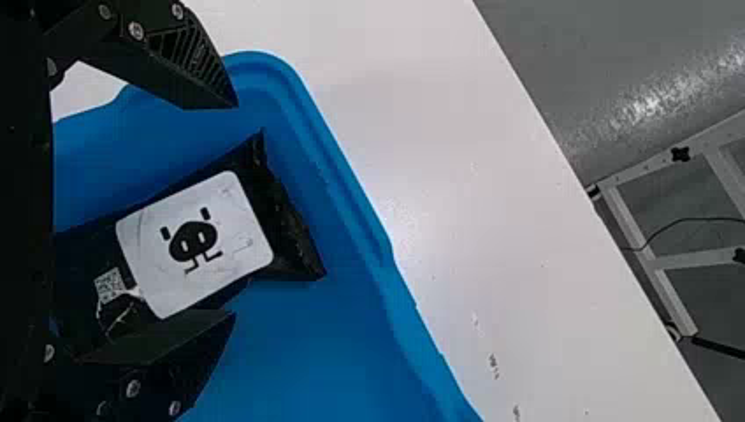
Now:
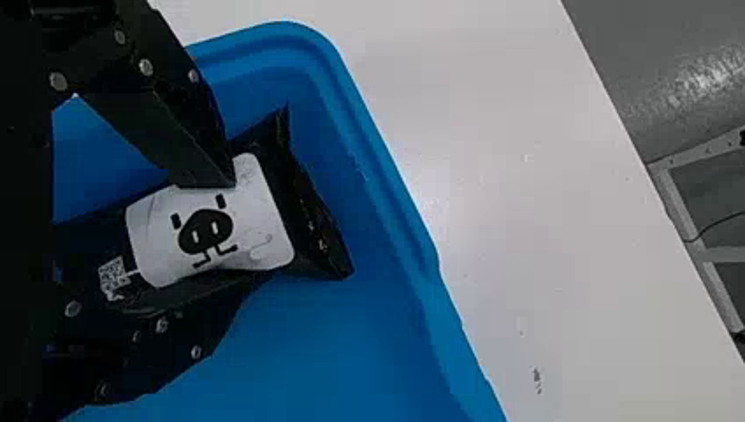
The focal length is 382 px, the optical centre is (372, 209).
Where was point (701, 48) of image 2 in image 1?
[635, 79]
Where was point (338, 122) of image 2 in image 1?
[302, 136]
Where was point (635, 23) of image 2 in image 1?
[575, 56]
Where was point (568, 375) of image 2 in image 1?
[522, 362]
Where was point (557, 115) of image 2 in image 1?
[498, 131]
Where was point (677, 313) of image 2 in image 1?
[612, 301]
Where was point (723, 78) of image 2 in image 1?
[654, 103]
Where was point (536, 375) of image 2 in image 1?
[493, 361]
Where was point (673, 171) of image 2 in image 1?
[620, 187]
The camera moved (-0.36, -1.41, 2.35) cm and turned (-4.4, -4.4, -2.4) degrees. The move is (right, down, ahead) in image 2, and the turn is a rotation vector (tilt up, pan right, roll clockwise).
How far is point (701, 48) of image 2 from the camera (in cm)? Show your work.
Match in image 1: (635, 79)
Lens distortion: small
Corrected for the turn = (635, 79) rotated by (4.4, 4.4, 2.4) degrees = (696, 49)
Shift in x = 696 - 701 = -5 px, too small to triangulate
Depth by eye: about 129.9 cm
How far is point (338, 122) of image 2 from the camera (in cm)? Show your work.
Match in image 1: (302, 136)
Lens distortion: small
Corrected for the turn = (302, 136) rotated by (4.4, 4.4, 2.4) degrees = (335, 104)
Shift in y = 104 - 122 = -18 px
Pixels from centre = 104 - 209 = -105 px
Depth = (focal length * move down - pixels from centre * move ahead) / shift = (382 * (-1.41) - (-105) * 2.35) / (-18) = (-538.62 - (-246.75)) / (-18) = -291.87 / (-18) = 16.2 cm
